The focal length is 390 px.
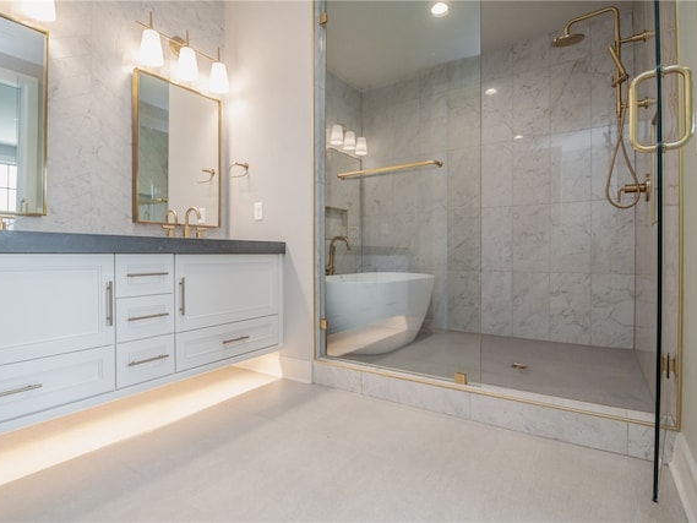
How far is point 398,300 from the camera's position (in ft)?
7.63

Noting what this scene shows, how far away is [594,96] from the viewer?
3.14 metres

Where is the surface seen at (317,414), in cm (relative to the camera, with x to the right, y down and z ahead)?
(-16, 77, 196)

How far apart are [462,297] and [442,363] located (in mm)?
402

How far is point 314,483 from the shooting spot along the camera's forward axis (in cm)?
135

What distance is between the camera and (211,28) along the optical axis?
8.92 feet

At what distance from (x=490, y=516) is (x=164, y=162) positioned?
2.42m

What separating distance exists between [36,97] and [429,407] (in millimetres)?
2474

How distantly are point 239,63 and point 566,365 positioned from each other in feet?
9.86

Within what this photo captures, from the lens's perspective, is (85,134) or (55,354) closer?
(55,354)

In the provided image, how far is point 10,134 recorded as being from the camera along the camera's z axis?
175 centimetres

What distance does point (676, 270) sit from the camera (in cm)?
155

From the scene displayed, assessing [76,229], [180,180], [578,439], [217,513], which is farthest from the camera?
[180,180]

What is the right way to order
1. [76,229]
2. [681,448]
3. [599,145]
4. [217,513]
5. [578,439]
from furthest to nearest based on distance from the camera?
[599,145], [76,229], [578,439], [681,448], [217,513]

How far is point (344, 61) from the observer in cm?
242

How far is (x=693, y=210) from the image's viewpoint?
1.31 meters

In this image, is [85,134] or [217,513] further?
[85,134]

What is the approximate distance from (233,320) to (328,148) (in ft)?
3.93

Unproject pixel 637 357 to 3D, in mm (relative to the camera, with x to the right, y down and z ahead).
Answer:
(1953, 647, 2710)

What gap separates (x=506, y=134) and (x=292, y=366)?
268 cm

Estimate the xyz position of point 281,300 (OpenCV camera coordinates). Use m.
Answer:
(-0.43, 0.25, 2.50)

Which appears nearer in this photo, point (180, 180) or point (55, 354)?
point (55, 354)

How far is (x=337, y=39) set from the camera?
2.43 m
